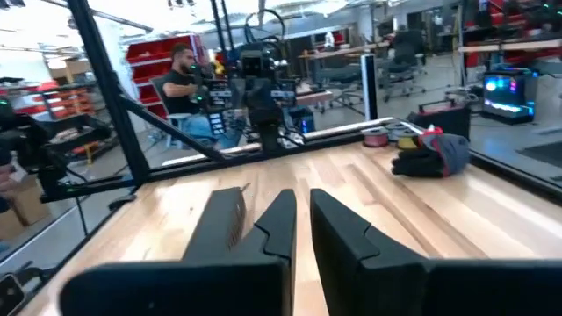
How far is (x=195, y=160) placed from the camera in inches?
32.12

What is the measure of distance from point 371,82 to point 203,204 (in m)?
3.149

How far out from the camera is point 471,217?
1.236ft

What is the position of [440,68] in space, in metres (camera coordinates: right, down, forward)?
(2.536, -1.405, 4.469)

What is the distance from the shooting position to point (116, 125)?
0.696 metres

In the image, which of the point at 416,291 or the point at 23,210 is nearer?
the point at 416,291

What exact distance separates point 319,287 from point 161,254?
0.259 m

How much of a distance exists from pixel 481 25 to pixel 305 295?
415.0 cm

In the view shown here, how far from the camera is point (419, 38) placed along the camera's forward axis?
4541 millimetres

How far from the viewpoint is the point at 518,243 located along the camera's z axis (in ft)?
1.040

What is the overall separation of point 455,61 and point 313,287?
14.783 feet

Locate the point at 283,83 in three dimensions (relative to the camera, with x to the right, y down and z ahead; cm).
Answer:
(0.9, -15.3, 59.5)

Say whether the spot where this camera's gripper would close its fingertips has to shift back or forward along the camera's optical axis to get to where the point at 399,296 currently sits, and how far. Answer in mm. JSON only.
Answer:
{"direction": "back", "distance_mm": 62}

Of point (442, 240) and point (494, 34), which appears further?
point (494, 34)

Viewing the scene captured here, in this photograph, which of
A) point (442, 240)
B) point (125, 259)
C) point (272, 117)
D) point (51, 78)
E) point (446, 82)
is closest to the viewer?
point (442, 240)

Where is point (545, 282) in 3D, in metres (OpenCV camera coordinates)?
(0.034, 0.016, 0.037)

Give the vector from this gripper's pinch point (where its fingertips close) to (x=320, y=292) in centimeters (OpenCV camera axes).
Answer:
(3.4, 12.7, 19.8)

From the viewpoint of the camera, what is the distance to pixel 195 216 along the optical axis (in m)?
0.542

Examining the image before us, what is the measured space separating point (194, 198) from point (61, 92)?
401.1 centimetres

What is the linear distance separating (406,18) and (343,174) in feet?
16.096

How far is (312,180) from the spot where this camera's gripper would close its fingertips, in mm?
486

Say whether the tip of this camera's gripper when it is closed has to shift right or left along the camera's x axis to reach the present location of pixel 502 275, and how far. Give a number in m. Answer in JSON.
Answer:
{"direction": "right", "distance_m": 0.018}

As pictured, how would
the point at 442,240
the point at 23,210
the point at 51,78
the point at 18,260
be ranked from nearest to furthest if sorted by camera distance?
the point at 442,240 → the point at 18,260 → the point at 23,210 → the point at 51,78

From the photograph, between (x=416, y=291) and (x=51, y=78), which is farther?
(x=51, y=78)

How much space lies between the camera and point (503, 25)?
10.028ft

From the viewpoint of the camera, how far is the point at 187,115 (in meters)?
2.547

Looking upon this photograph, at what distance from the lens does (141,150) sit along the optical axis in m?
0.747
